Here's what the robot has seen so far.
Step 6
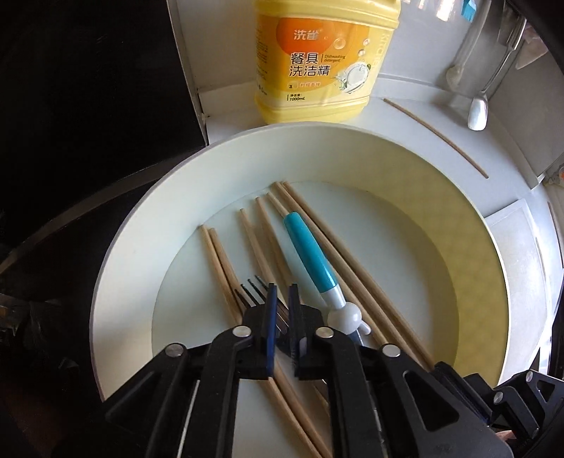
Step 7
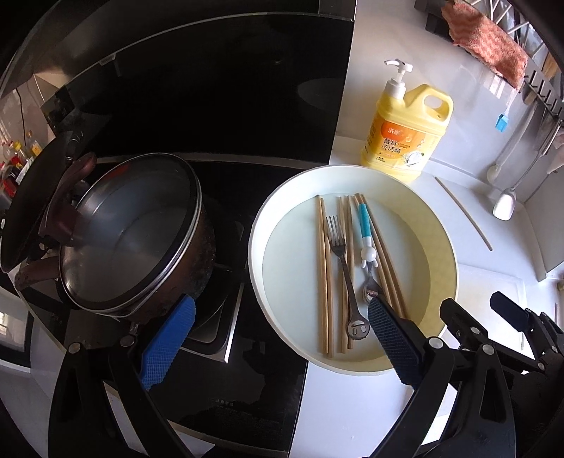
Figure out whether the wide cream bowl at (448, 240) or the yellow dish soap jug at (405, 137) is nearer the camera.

the wide cream bowl

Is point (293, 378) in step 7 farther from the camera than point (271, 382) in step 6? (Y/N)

Y

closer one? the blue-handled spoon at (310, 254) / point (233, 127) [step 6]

the blue-handled spoon at (310, 254)

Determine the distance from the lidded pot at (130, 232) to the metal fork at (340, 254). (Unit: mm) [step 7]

309mm

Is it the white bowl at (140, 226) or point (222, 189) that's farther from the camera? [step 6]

point (222, 189)

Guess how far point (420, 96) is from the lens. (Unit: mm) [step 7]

241mm

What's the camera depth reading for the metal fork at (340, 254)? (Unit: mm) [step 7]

292mm

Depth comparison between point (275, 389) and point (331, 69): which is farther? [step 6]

point (331, 69)

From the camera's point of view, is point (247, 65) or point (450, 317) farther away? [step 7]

point (247, 65)

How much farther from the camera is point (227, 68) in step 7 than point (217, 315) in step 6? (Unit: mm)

119mm

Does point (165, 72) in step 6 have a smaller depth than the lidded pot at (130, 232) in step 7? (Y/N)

Y

